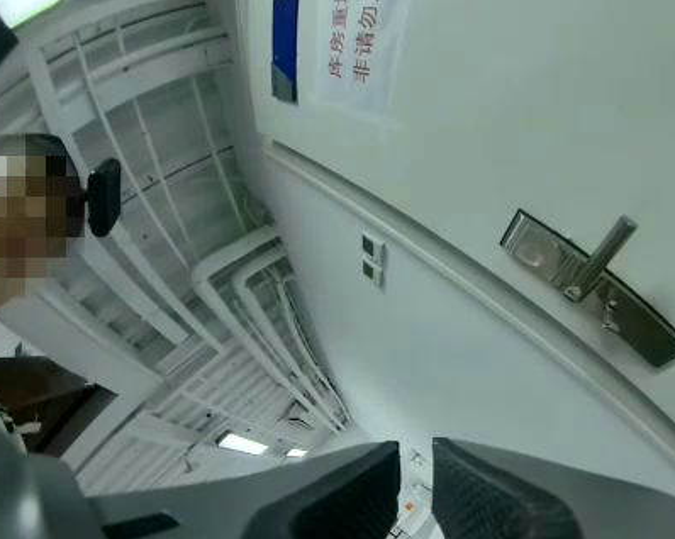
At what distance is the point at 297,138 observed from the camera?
0.85 m

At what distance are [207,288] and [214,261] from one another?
0.17 m

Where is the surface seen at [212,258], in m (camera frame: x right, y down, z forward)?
(-0.723, -0.077, 1.527)

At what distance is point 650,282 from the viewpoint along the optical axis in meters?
0.20

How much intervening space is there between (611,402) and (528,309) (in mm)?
322

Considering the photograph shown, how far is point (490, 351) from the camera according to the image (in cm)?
61.4

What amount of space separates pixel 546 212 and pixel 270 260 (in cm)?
161.2

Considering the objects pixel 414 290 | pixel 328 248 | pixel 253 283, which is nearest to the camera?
pixel 414 290

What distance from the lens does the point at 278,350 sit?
2.35 meters

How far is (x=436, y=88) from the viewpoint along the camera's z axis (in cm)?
38.4

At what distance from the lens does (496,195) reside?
15.11 inches

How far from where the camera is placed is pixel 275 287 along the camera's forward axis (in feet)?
6.49

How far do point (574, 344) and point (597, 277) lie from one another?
18.4 cm

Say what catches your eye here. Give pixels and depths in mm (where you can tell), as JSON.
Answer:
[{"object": "blue sign", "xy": [285, 41]}, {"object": "paper notice", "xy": [365, 38]}, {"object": "lock plate", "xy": [640, 327], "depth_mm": 219}]

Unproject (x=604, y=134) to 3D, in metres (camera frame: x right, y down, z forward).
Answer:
(0.311, -0.193, 0.204)

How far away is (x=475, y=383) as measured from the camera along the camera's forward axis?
0.76 m

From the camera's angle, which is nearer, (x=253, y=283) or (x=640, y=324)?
(x=640, y=324)

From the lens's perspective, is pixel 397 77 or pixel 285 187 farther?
pixel 285 187
